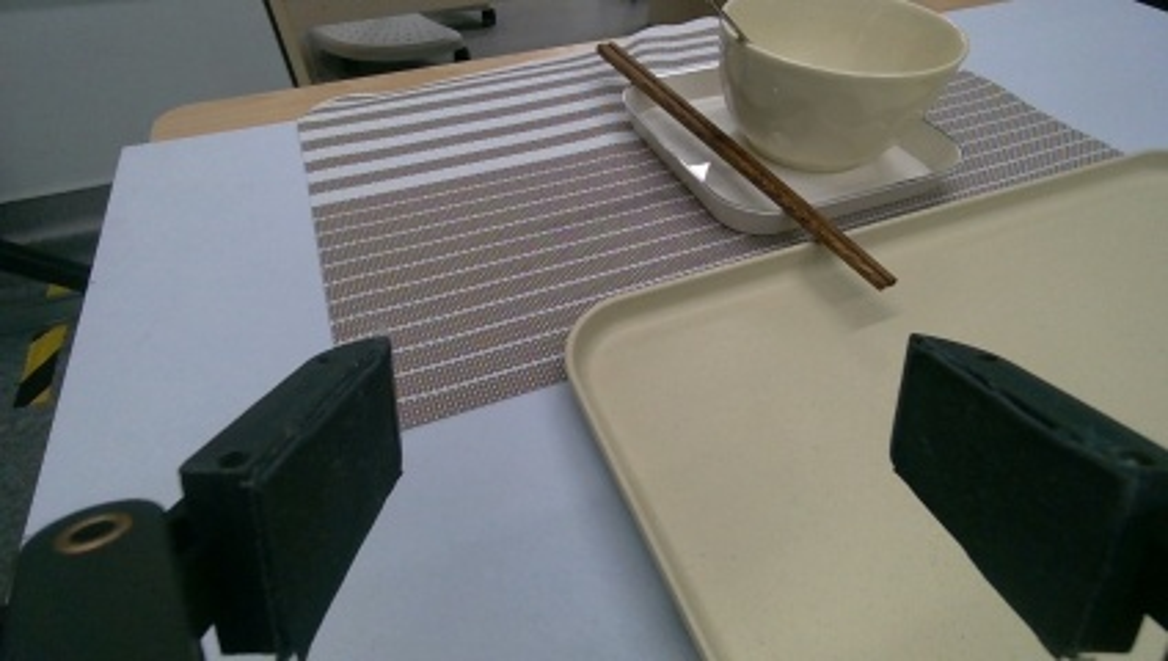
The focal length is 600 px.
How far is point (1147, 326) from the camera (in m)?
0.246
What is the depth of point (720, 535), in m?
0.183
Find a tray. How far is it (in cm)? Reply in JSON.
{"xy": [736, 364], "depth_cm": 22.8}
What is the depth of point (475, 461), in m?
0.202
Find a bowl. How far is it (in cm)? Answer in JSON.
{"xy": [858, 42], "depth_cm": 34.0}
